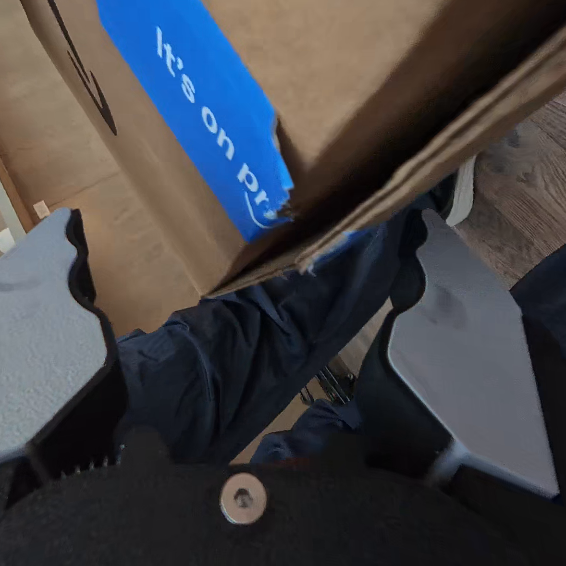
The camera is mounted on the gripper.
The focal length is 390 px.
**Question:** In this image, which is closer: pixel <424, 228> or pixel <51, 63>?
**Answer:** pixel <424, 228>

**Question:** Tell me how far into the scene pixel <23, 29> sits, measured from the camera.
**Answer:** 2504 millimeters

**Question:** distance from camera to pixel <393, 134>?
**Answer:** 63 millimeters

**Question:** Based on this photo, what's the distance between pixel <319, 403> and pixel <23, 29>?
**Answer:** 3554 millimeters

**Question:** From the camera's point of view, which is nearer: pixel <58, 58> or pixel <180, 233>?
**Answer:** pixel <180, 233>

